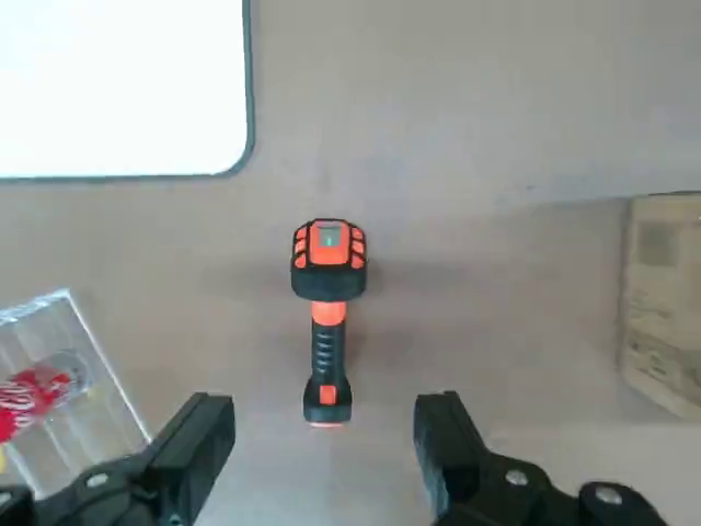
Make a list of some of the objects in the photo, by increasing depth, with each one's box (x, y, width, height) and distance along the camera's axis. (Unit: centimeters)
- orange black barcode scanner: [290, 219, 77, 207], 37.1 cm
- red coca-cola bottle: [0, 350, 90, 93], 38.1 cm
- brown cardboard box: [621, 194, 80, 227], 39.1 cm
- white tray: [0, 0, 253, 179], 43.0 cm
- clear plastic container: [0, 290, 149, 209], 47.9 cm

